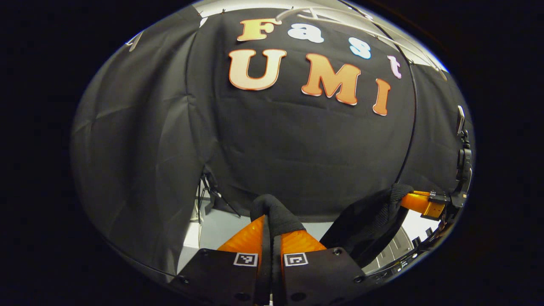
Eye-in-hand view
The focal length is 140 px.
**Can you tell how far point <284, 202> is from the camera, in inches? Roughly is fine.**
About 43 inches.

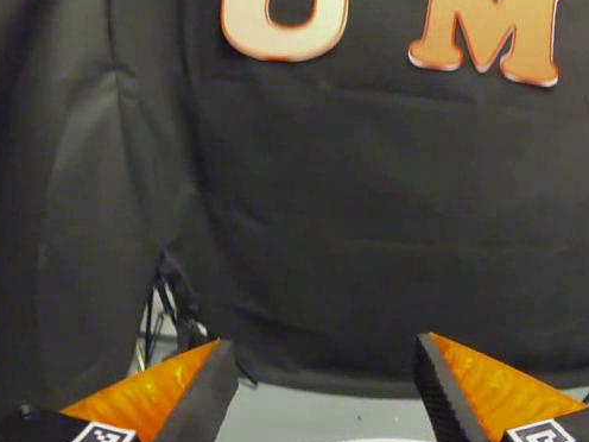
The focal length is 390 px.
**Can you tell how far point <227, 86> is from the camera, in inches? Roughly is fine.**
About 32 inches.

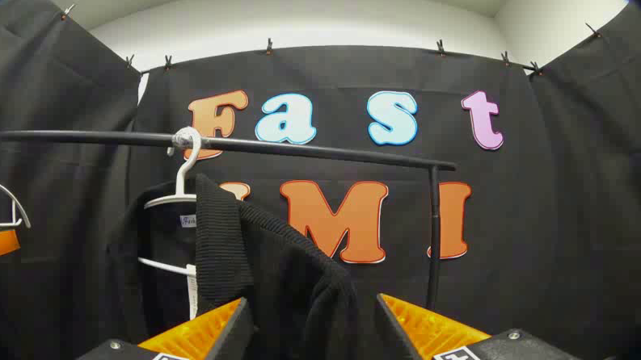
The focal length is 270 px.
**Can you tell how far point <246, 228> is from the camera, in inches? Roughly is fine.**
About 10 inches.

